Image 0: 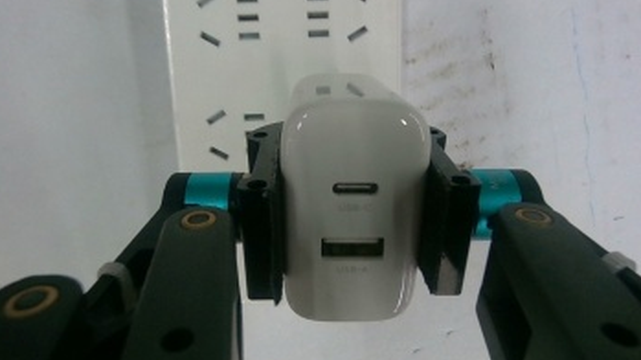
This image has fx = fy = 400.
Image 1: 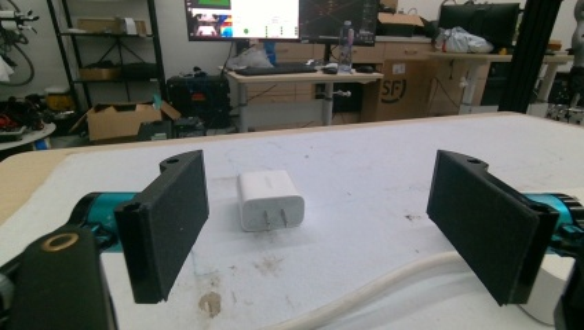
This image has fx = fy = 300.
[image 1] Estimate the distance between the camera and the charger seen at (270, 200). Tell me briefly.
Depth: 0.214 meters.
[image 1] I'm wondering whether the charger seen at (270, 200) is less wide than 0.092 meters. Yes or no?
Yes.
